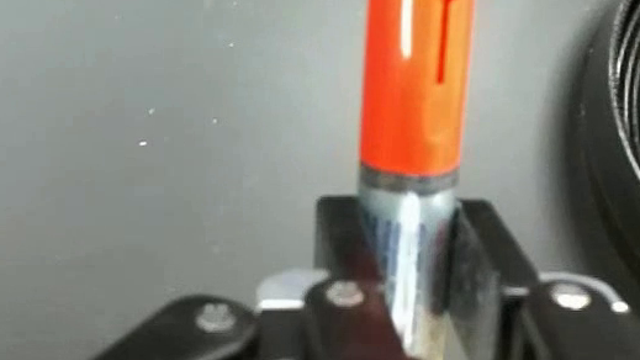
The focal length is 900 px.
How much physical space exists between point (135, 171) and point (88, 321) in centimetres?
5.7

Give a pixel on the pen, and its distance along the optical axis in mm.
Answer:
(416, 149), 156 mm

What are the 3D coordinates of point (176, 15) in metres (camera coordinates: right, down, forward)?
(-0.056, -0.065, 0.350)

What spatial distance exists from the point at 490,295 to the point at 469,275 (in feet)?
0.041

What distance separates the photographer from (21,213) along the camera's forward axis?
32.2cm

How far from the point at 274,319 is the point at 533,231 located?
0.244 m

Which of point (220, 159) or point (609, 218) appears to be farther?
point (609, 218)

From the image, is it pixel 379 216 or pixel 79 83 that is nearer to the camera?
pixel 379 216

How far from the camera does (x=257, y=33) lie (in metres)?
0.355

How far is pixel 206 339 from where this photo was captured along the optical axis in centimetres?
11.5

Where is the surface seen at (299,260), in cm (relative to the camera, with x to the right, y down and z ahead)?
(-0.8, 3.0, 33.8)

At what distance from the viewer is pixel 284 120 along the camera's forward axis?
1.145 ft

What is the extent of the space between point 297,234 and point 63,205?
0.287ft

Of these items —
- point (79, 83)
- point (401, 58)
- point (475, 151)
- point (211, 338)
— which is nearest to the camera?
point (211, 338)

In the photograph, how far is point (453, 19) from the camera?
152 millimetres

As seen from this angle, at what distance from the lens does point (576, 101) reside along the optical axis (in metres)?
0.375

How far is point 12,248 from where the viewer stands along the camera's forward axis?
12.56 inches

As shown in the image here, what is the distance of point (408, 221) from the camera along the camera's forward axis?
0.525ft
